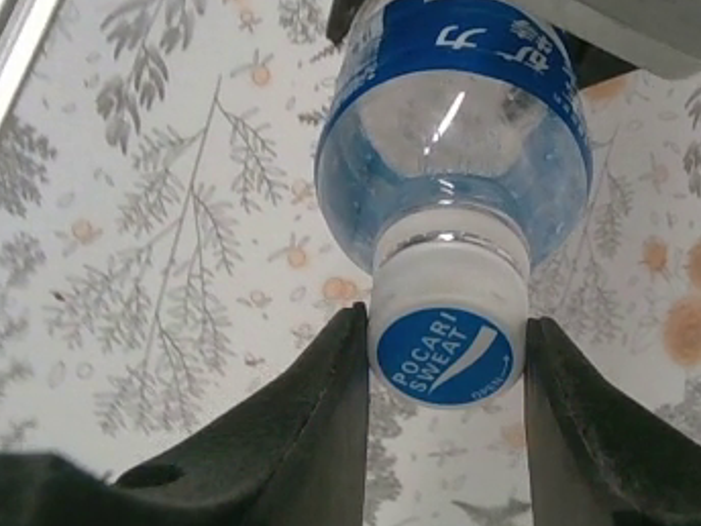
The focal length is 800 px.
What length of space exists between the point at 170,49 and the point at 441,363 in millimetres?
299

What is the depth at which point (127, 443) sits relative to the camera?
384 millimetres

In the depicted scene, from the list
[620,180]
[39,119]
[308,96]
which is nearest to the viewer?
[39,119]

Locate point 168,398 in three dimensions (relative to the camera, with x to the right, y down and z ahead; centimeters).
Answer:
(-8.3, 6.2, 38.7)

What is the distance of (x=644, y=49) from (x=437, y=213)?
2.22 inches

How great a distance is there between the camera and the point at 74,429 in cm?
37.7

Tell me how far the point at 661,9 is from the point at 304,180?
31.0 centimetres

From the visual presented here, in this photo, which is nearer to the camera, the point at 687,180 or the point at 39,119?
the point at 39,119

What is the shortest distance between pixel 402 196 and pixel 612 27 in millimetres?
73

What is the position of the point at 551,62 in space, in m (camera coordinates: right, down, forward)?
(0.046, -0.046, 0.179)

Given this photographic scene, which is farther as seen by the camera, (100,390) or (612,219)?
(612,219)

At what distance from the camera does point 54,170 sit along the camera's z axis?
36.8cm

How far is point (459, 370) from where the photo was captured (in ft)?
0.370

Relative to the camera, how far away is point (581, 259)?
0.442 m

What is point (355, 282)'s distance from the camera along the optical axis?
16.03 inches

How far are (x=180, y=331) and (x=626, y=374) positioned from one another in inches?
9.86

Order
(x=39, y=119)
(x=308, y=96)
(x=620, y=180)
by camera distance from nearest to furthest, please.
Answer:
1. (x=39, y=119)
2. (x=308, y=96)
3. (x=620, y=180)

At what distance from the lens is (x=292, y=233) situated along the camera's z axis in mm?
398

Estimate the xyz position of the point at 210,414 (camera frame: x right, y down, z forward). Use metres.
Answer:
(-0.065, 0.071, 0.393)

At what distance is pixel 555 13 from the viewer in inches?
4.11

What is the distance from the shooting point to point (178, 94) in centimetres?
37.9

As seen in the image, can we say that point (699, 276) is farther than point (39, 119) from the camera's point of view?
Yes

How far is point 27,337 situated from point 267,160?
0.429 ft
